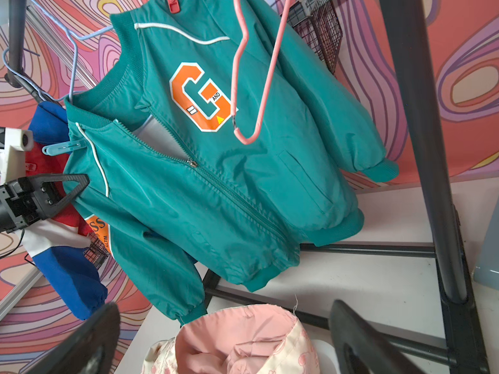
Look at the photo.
the light-blue plastic clothespin at 62,148 horizontal side vs hand = left
end effector tip to the teal zip jacket at 228,197 distance (centimeters) = 30
measured depth of the light-blue plastic clothespin at 62,148 (centimeters) = 36
